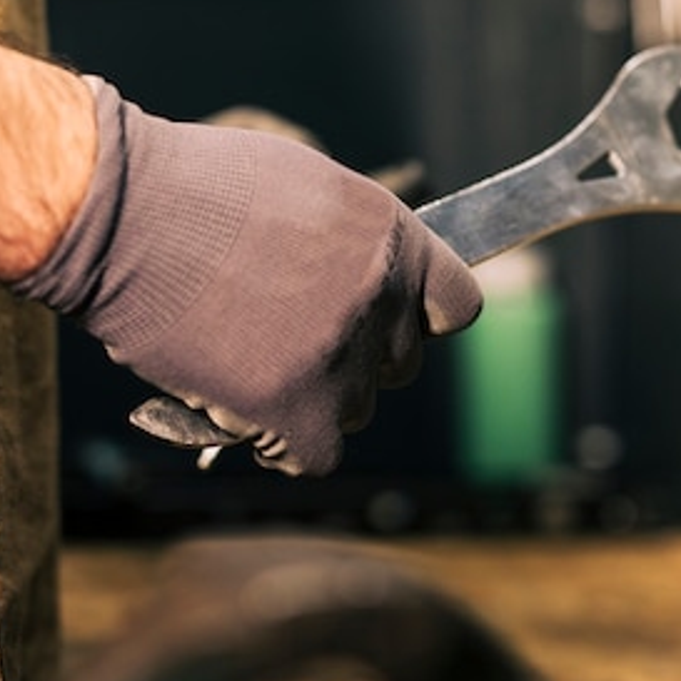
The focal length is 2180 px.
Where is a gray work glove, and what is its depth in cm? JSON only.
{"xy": [253, 278], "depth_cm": 84.2}
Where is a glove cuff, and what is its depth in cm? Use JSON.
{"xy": [143, 215], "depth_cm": 83.1}
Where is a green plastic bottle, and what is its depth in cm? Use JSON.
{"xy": [510, 375], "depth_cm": 171.6}
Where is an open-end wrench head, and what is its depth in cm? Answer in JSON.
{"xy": [657, 138], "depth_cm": 96.3}
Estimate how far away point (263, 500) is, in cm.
164.8
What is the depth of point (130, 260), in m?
0.83
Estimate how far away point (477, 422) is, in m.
1.72
